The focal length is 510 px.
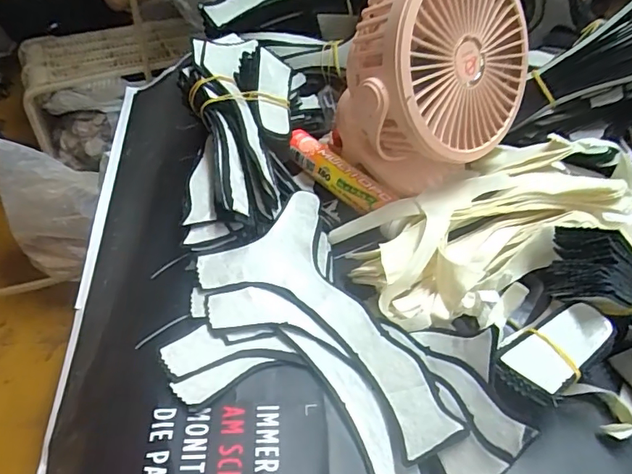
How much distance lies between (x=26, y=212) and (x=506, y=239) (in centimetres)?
96.3

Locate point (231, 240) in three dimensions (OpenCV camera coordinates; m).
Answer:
(-0.056, 0.003, 0.337)

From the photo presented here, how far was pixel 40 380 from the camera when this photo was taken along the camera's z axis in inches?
40.99

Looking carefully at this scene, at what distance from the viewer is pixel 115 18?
1242 millimetres

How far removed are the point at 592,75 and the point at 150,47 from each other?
1023mm

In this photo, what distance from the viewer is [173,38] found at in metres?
1.188

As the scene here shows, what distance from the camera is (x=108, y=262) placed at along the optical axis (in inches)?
17.32

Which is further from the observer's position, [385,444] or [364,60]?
[364,60]

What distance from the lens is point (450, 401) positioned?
0.261 metres

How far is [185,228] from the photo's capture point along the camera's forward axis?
34.4 cm

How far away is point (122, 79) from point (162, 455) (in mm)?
1075

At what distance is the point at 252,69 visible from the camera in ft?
1.254

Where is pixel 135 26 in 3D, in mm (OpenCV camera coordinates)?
(-420, -489, 1180)

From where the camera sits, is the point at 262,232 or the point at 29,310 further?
the point at 29,310

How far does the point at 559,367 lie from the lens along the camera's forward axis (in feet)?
0.859

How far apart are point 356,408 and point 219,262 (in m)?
0.125

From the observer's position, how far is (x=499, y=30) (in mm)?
342

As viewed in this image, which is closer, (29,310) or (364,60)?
(364,60)

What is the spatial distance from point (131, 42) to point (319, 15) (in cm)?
87.1

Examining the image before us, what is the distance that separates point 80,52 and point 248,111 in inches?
39.04

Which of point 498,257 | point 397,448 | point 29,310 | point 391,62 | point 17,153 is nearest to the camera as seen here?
point 397,448

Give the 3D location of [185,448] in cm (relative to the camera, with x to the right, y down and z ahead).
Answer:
(-6.8, 11.0, 26.5)

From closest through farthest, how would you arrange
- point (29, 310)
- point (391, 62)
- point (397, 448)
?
point (397, 448) → point (391, 62) → point (29, 310)
